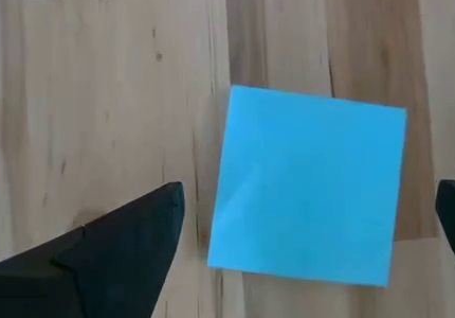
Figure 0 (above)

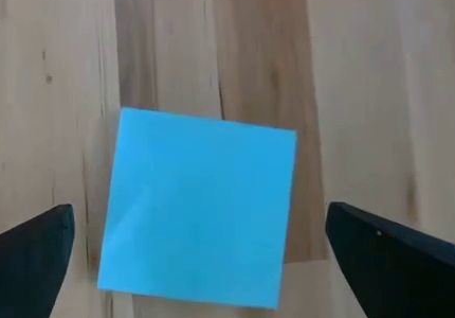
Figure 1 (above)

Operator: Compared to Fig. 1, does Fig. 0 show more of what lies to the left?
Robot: yes
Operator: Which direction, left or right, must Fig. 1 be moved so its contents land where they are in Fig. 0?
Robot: right
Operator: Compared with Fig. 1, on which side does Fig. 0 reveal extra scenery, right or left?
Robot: left
